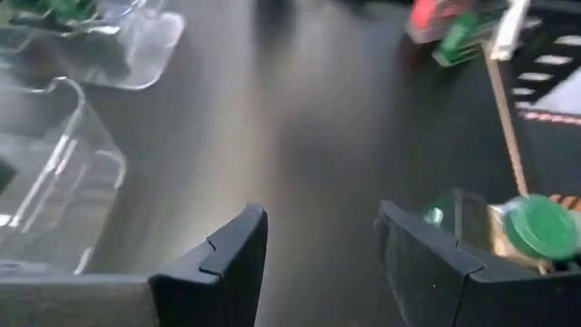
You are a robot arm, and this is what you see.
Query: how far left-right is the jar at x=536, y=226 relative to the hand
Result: Right 15.7 cm.
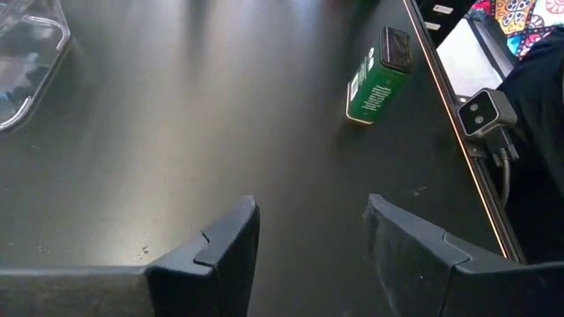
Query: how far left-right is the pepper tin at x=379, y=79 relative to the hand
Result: Right 7.9 cm.
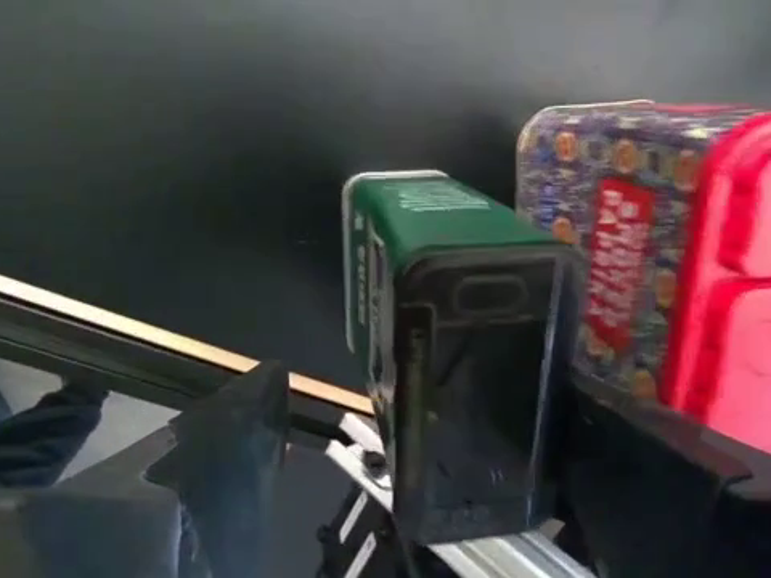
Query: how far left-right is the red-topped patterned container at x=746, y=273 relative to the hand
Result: Right 5.8 cm.
